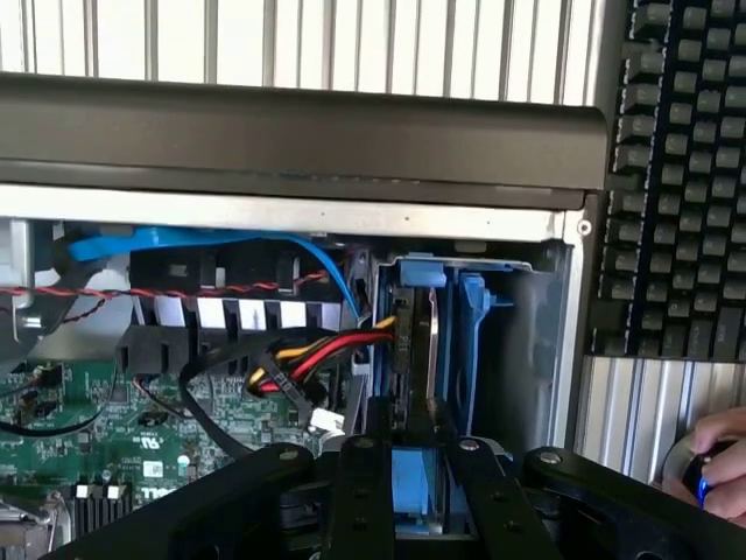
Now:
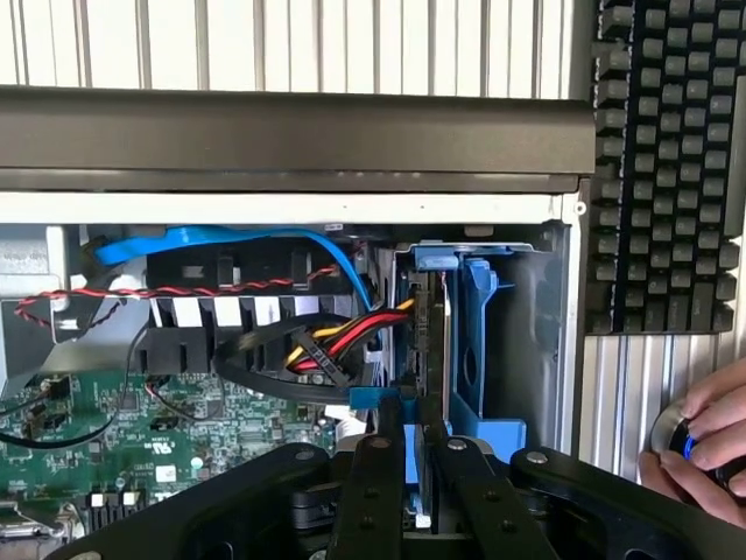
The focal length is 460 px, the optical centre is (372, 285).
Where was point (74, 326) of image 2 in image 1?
[38, 324]
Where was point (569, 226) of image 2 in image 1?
[571, 247]
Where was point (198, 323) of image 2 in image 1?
[181, 323]
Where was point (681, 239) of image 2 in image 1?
[708, 260]
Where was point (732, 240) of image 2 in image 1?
out of view
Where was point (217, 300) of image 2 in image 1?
[200, 301]
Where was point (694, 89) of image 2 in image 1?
[733, 96]
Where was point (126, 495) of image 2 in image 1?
[111, 488]
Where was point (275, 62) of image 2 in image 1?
[285, 57]
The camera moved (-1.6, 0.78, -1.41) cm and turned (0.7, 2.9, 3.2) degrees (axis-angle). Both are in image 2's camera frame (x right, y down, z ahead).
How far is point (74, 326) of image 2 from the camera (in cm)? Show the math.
Same point in image 1: (38, 324)
Lens distortion: small
With the camera's turn undone = (38, 324) rotated by (-0.7, -2.9, -3.2) degrees = (4, 351)
Parallax in x = 4 - 74 = -70 px
Pixels from centre = 4 - 372 = -368 px
Depth = (focal length · move right - pixels from centre · move ahead) / parallax = (460 · (-1.6) - (-368) · (-1.41)) / (-70) = (-736 - 518.88) / (-70) = -1254.88 / (-70) = 17.9 cm
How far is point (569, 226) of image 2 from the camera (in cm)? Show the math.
Same point in image 1: (571, 247)
Lens distortion: small
With the camera's turn undone = (571, 247) rotated by (-0.7, -2.9, -3.2) degrees = (542, 243)
Parallax in x = 542 - 569 = -27 px
Pixels from centre = 542 - 372 = 170 px
Depth = (focal length · move right - pixels from centre · move ahead) / parallax = (460 · (-1.6) - 170 · (-1.41)) / (-27) = (-736 - (-239.7)) / (-27) = -496.3 / (-27) = 18.4 cm
